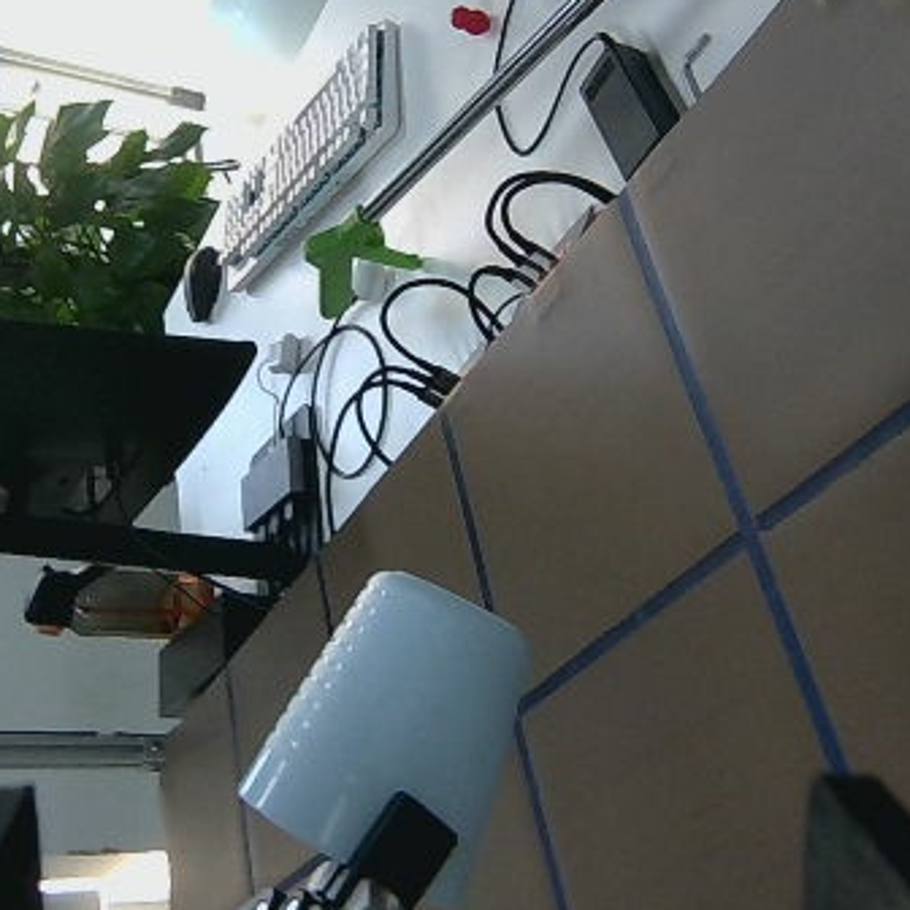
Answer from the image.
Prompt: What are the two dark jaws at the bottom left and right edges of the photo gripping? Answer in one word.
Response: Nothing

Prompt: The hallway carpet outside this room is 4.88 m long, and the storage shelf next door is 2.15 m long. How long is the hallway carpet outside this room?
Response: The hallway carpet is 4.88 m long.

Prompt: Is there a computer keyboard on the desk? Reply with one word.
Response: Yes

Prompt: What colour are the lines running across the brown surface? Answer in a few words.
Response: Dark blue

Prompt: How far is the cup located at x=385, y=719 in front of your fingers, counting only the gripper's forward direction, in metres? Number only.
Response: 0.260

